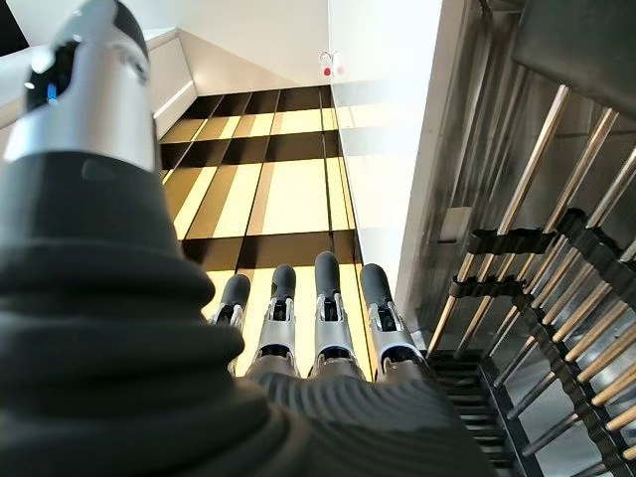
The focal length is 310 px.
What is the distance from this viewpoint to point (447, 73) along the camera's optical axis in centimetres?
20.1

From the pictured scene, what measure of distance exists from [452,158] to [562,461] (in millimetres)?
258

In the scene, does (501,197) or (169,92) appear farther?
(169,92)

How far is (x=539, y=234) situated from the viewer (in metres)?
0.23

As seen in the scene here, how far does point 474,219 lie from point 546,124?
103 mm

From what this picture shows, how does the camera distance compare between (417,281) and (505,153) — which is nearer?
(505,153)

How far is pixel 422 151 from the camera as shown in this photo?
0.23 m

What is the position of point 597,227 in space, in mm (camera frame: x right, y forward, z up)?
(189, 200, -3)

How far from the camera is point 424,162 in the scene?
24.1 centimetres

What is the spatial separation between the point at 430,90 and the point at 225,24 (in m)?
1.61

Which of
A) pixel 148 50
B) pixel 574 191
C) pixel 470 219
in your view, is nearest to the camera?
pixel 574 191

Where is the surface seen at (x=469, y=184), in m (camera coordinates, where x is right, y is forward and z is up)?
(0.139, 0.252, 0.030)

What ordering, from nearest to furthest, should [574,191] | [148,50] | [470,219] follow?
[574,191] < [470,219] < [148,50]

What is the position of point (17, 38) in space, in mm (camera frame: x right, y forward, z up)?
(-1429, 1640, 947)

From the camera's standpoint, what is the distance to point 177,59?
1532mm

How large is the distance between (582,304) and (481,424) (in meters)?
0.19

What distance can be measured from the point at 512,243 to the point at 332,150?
3.073ft

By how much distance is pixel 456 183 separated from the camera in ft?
0.83

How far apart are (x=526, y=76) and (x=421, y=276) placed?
199 millimetres

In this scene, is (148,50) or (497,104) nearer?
(497,104)

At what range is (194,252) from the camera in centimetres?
81.4

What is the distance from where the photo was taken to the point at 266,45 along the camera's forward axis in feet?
5.09

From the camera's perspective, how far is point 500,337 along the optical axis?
324mm
